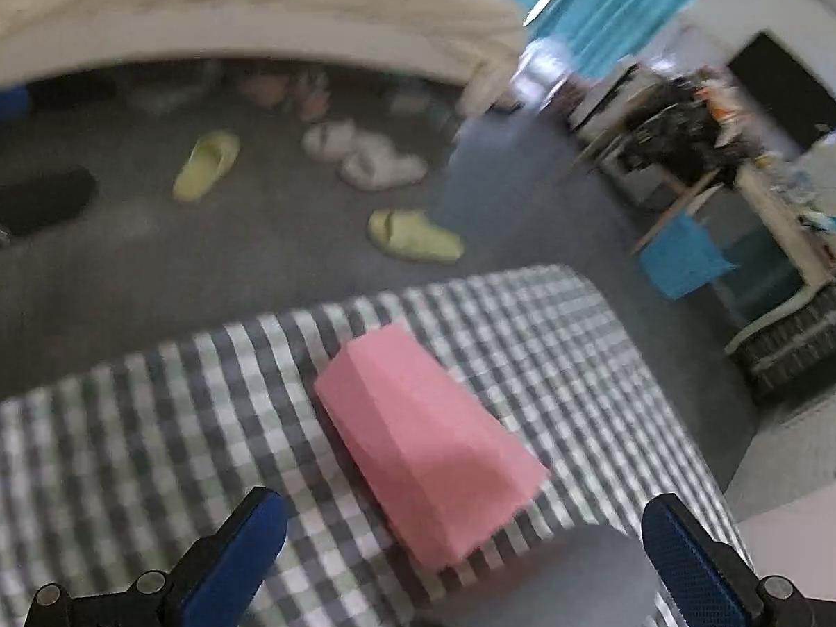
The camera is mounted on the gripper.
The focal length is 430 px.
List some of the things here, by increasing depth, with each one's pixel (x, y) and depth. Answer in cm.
1. yellow-green slipper: [214, 154], 82.7 cm
2. yellow-green slipper: [406, 235], 102.9 cm
3. white slipper: [325, 142], 104.5 cm
4. white slipper: [365, 170], 108.1 cm

